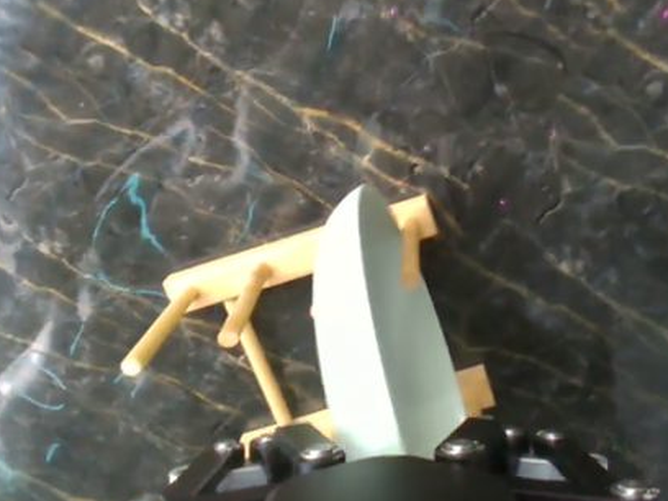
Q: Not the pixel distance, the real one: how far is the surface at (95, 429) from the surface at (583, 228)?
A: 318 mm.
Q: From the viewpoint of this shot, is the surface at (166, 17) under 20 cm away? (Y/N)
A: N.
